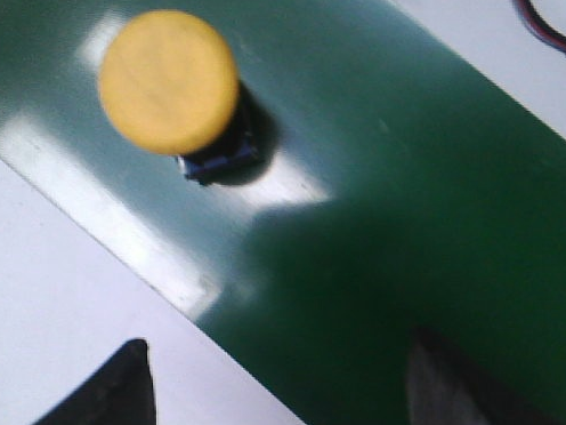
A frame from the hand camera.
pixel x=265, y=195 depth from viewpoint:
22.4 centimeters
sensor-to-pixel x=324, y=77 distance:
22.3 centimeters
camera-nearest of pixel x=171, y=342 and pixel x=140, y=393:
Pixel x=140, y=393
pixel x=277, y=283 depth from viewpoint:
22.3 centimeters
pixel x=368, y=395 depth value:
22.0 centimeters
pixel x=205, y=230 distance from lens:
22.5 centimeters
